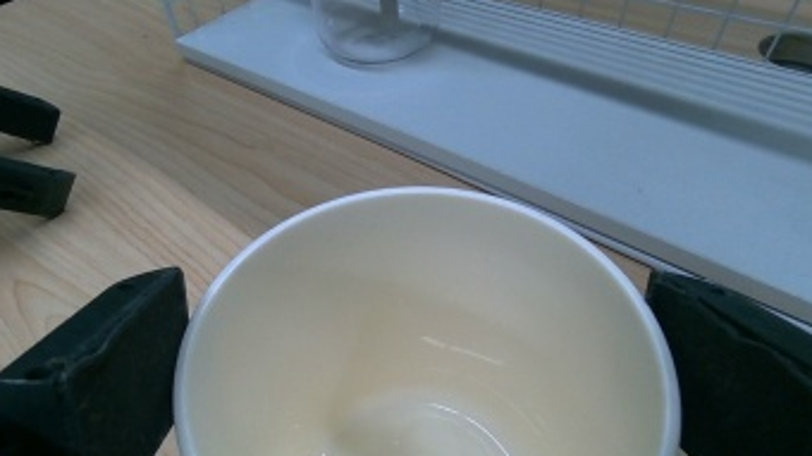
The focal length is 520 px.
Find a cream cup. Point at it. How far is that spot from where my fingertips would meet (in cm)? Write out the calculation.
Where the fingertips would meet: pixel (410, 307), depth ≈ 11.2 cm
Cream cup: pixel (426, 385), depth ≈ 12.6 cm
Forward = object depth - fingertip depth = 12.6 - 11.2 = 1.4 cm
Right of the fingertips ≈ 0.5 cm
Down from the fingertips ≈ 2.0 cm
Total distance = √(forward² + right² + down²) = √(1.4² + 0.5² + 2.0²) = 2.5 cm
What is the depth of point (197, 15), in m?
0.396
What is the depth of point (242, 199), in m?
0.255
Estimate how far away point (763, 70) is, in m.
0.260
